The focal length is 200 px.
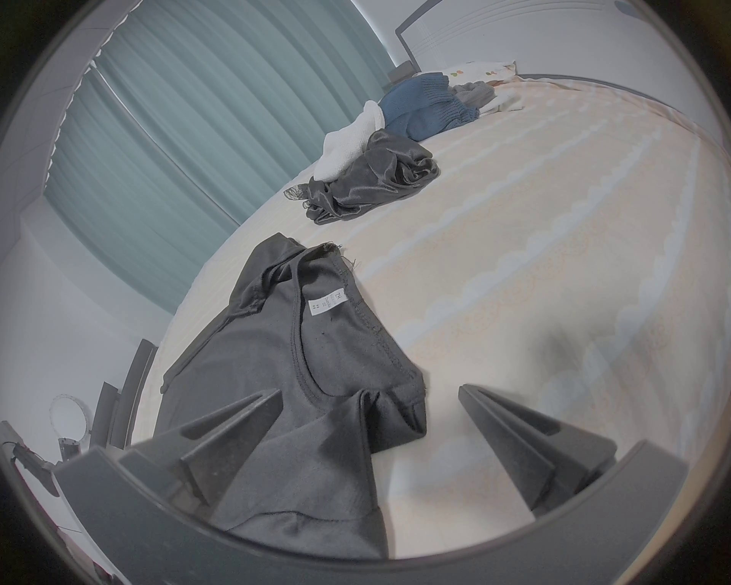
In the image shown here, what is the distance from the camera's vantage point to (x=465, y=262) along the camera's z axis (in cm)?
13.1

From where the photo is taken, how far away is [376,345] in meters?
0.132

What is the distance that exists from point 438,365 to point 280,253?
23.8 centimetres

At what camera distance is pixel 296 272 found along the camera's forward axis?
204 mm

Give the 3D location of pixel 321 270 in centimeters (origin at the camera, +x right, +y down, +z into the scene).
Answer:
(-4.7, -2.4, 20.9)

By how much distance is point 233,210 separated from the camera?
1376 mm

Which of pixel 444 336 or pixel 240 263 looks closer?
pixel 444 336

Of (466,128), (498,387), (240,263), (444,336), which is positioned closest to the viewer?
(498,387)

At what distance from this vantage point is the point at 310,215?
31.5 cm

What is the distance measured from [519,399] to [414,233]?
0.153 meters

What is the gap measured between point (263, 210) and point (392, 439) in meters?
1.106

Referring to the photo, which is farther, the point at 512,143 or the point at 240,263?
the point at 240,263

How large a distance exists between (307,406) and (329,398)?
2.2 centimetres

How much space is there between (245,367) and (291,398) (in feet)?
0.317

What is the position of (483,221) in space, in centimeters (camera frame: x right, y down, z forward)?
(9.7, -5.8, 14.1)

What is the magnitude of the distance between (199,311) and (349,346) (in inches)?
23.96

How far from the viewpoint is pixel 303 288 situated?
0.207 metres

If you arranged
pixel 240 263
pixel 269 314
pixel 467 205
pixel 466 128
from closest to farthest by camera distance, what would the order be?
pixel 467 205, pixel 269 314, pixel 466 128, pixel 240 263

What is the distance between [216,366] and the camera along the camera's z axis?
0.236 metres

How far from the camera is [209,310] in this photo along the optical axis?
16.61 inches

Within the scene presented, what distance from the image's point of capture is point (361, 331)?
0.144 meters

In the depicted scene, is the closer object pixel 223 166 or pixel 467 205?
pixel 467 205

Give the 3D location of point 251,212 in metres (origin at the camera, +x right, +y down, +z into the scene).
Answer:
(-0.938, -0.660, 1.429)
